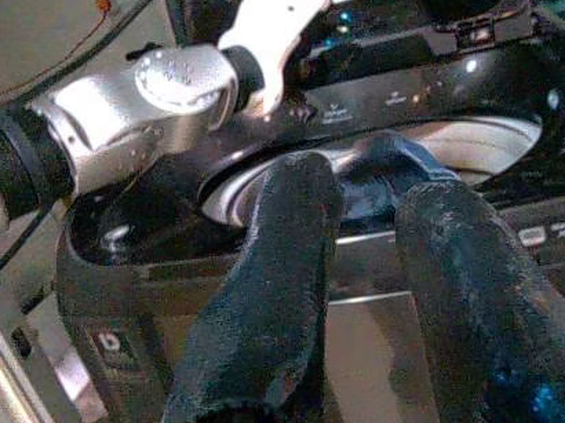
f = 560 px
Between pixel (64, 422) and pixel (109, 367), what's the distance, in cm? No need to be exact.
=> 17 cm.
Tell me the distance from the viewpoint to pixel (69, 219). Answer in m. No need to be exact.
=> 0.48 m.
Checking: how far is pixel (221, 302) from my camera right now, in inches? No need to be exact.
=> 3 in.
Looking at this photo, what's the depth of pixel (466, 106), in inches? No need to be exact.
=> 26 in.
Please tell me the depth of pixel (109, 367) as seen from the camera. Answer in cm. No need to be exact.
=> 50 cm.
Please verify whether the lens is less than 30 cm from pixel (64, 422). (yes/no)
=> No.
